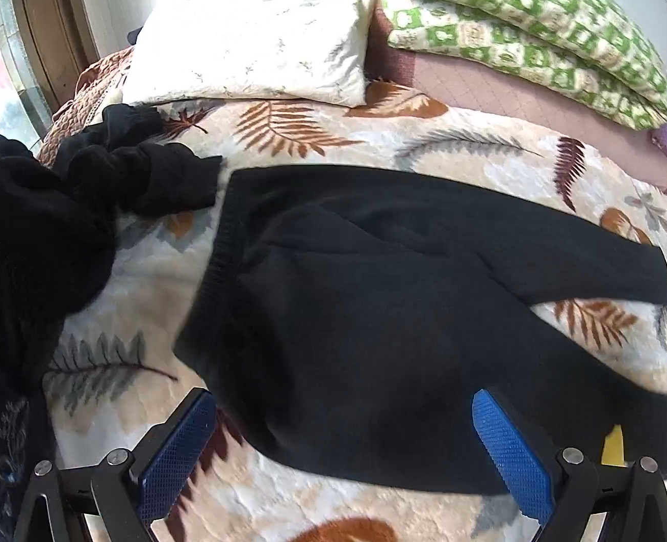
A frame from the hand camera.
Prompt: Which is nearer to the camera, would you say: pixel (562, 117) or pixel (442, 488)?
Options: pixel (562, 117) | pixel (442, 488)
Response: pixel (442, 488)

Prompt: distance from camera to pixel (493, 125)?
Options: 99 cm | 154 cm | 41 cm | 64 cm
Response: 41 cm

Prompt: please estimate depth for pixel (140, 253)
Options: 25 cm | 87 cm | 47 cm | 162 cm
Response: 25 cm

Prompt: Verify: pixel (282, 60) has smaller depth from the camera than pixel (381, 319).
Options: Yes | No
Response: No

